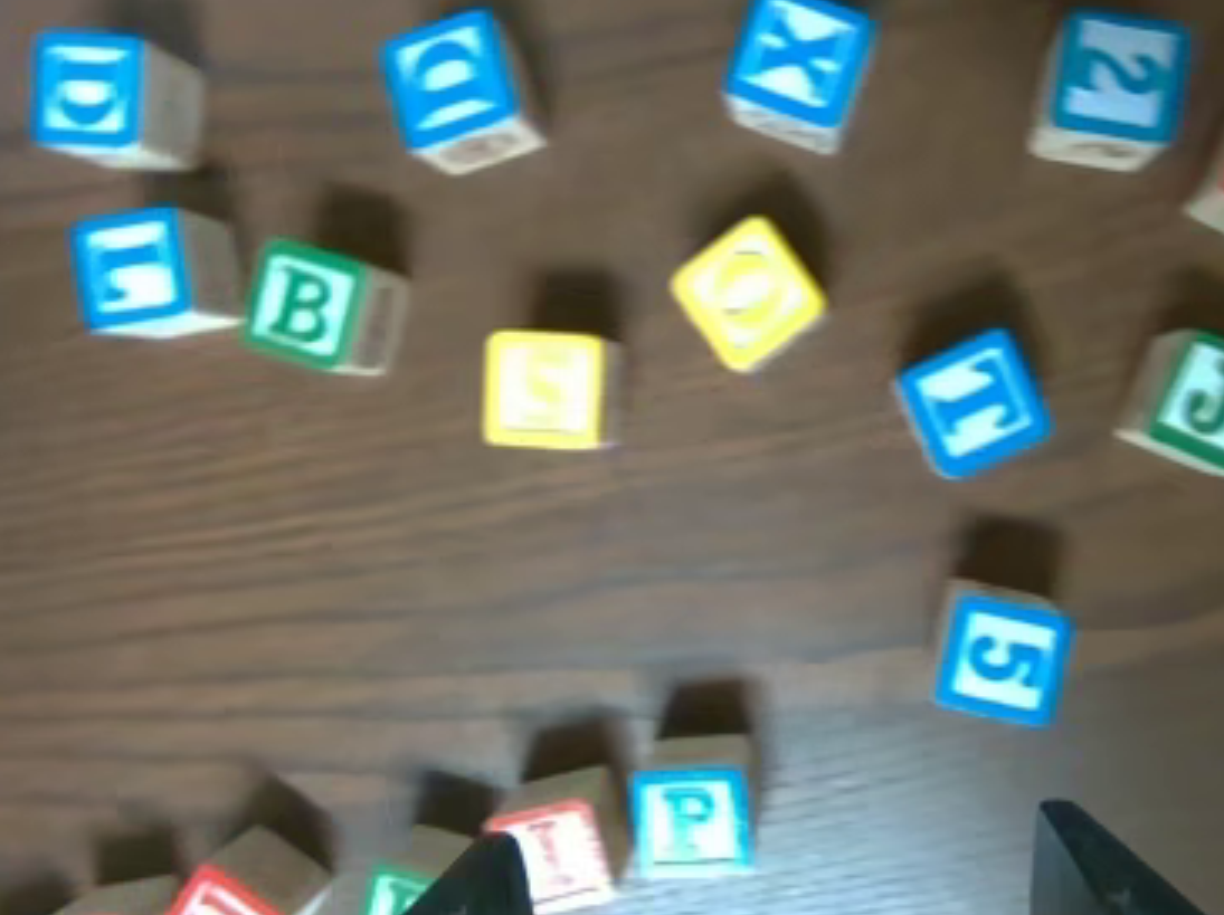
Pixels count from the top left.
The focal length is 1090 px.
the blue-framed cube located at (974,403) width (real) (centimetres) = 3
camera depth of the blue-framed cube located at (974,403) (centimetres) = 28
